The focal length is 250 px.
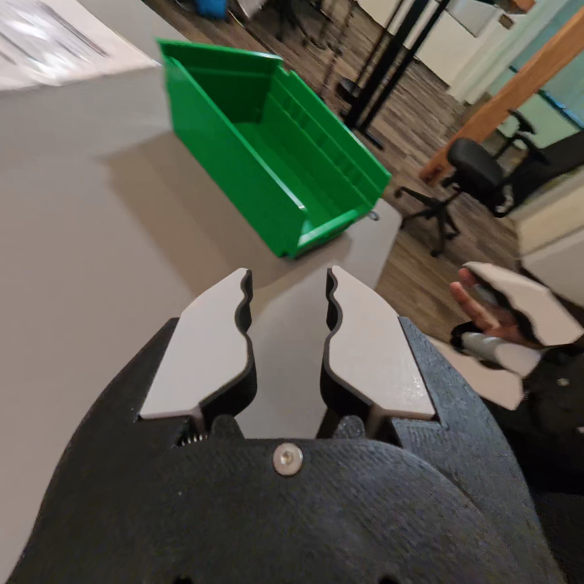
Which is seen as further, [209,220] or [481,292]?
[209,220]

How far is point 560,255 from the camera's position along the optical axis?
218.5 centimetres

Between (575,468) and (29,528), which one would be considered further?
(575,468)

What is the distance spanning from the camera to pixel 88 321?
22.5 centimetres

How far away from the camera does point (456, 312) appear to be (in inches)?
67.33

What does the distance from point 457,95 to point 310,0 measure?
10.279 ft

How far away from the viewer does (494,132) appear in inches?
156.56

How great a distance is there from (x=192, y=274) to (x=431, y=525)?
0.946ft

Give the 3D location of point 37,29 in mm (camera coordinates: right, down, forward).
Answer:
(-367, -378, 353)

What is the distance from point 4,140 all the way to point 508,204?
217.3 centimetres

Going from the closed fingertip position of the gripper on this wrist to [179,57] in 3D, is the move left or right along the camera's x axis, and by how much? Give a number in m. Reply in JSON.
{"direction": "left", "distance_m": 0.144}

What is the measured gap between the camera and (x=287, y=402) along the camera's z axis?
0.868 ft

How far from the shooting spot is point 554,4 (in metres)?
3.313

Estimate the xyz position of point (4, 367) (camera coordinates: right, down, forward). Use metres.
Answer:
(-0.222, 0.058, 0.189)

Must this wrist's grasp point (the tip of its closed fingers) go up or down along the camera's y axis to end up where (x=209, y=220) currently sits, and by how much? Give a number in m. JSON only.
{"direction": "up", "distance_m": 0.087}

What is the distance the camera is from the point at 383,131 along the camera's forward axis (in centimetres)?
263.5

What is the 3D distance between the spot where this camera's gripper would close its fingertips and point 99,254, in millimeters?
230

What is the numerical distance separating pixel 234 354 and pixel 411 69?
642.8 centimetres

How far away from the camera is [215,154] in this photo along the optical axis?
0.324 meters

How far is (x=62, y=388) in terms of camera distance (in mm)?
197

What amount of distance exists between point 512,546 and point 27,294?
324mm

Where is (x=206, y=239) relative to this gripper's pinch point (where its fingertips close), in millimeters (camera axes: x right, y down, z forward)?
(-109, -58, 172)

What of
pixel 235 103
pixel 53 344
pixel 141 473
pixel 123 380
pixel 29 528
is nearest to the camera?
pixel 141 473

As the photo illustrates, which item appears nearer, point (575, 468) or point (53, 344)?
point (53, 344)

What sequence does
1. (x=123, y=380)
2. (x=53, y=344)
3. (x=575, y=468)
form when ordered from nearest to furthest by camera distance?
(x=123, y=380)
(x=53, y=344)
(x=575, y=468)

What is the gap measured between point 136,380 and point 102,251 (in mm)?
251

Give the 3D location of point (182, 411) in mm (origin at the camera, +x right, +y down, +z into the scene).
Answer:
(-28, 31, 63)
